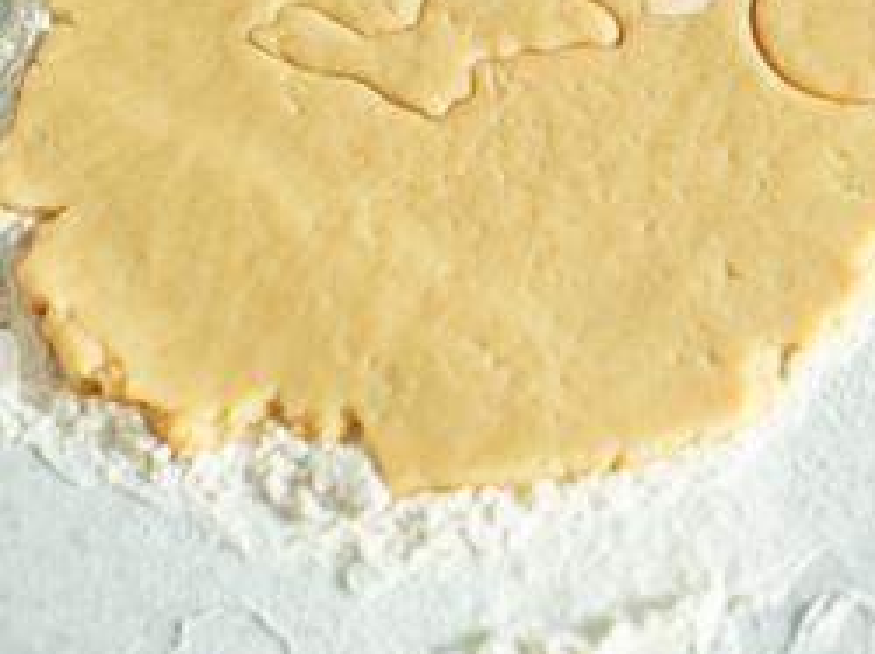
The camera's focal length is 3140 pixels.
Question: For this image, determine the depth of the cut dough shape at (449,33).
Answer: Approximately 72.1 cm

